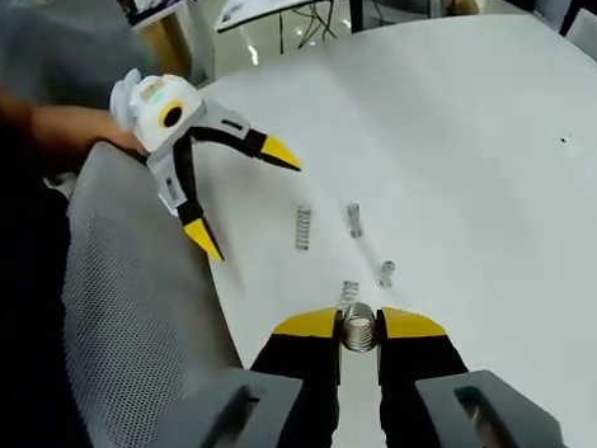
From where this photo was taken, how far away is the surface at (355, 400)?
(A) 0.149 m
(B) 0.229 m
B
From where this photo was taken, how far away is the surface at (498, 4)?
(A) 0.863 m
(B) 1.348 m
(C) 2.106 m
C
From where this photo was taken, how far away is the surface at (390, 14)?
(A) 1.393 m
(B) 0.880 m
B
